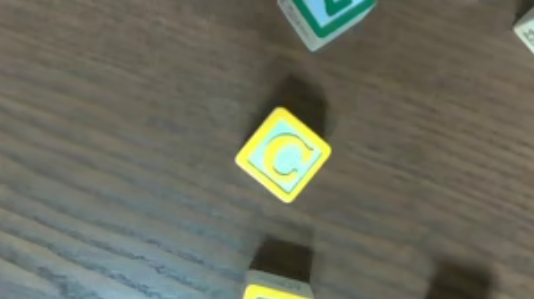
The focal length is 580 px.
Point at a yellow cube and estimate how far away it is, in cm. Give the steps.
Position in the image: (285, 153)
Edge pixels: (260, 183), (305, 127)
Apparent size = sqrt((305 - 260)^2 + (183 - 127)^2) = 72 px
Physical size ≈ 3.0 cm
Depth = focal length * physical size / apparent size = 580 * 3.0 / 72 = 24.2 cm
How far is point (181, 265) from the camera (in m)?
0.271
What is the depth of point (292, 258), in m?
0.273
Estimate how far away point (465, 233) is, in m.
0.276
